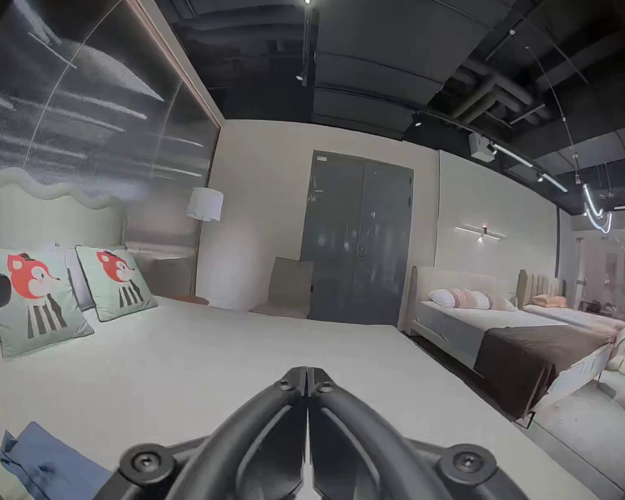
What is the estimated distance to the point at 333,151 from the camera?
3.00 metres

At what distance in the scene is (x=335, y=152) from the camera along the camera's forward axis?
118.16 inches

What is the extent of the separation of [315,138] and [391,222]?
1570 millimetres

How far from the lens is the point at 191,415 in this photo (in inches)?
14.63

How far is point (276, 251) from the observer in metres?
2.90

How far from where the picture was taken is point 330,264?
295.4cm

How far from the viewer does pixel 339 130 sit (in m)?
3.02

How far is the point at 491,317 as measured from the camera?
5.989 ft

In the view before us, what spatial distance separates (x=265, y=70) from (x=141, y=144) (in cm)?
259.6

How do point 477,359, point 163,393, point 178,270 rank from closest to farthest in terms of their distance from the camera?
point 163,393 → point 477,359 → point 178,270

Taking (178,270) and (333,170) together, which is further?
(333,170)

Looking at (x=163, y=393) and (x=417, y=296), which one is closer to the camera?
(x=163, y=393)

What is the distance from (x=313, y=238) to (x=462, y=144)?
304.4 cm

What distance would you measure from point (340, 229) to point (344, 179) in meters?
0.68

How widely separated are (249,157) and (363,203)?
1.67 m

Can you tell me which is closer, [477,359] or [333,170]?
[477,359]

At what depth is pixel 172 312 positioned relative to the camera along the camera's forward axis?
3.464 feet

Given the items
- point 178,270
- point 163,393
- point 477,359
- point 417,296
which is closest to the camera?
point 163,393

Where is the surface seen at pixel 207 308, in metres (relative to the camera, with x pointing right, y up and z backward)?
(-0.640, -0.343, -1.267)

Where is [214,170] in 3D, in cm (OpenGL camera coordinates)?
(-134.1, 111.3, -289.5)

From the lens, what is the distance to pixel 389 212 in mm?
3020

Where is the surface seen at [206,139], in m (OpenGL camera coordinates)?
(-1.392, 1.488, -2.631)

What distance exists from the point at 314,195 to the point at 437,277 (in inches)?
78.27
